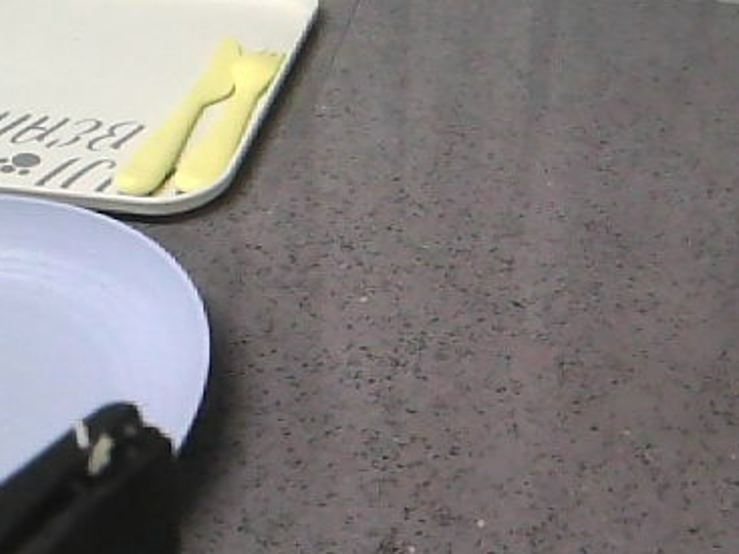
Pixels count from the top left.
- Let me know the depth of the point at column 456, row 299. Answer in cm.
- Estimated at 43.5 cm.
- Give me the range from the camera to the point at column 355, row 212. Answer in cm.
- It's roughly 48.6 cm from the lens.
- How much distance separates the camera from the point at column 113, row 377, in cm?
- Depth: 39.5 cm.
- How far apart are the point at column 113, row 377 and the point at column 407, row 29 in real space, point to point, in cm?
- About 34.2 cm, straight-line.
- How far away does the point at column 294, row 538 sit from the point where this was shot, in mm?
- About 342 mm.
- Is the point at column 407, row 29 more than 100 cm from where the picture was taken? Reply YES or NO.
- NO
